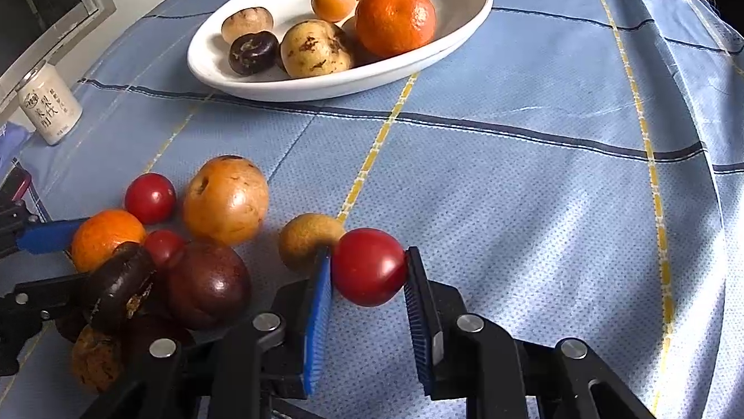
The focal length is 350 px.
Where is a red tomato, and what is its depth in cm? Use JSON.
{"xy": [370, 266], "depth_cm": 11.0}
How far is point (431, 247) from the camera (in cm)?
14.7
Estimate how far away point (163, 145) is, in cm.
23.0
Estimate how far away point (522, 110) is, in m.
0.191
